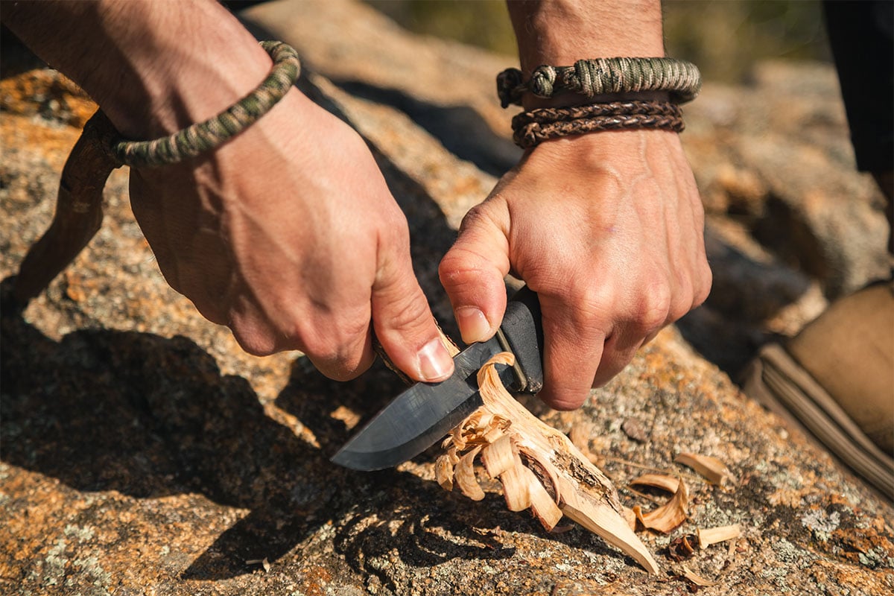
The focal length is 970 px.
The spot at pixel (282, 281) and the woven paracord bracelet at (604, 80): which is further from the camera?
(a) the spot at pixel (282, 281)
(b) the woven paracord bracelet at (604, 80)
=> (b)
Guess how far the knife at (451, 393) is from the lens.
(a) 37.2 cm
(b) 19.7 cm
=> (a)
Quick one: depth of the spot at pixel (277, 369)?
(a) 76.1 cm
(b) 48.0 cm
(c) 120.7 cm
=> (b)
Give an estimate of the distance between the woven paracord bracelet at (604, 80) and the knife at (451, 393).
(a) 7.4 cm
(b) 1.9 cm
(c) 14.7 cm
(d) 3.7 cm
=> (c)
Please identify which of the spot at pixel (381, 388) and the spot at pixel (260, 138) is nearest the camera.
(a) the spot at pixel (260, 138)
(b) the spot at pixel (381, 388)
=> (a)
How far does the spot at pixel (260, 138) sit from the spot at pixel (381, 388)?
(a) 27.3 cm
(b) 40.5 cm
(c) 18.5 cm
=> (c)
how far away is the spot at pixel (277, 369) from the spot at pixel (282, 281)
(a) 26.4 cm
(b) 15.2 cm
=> (b)
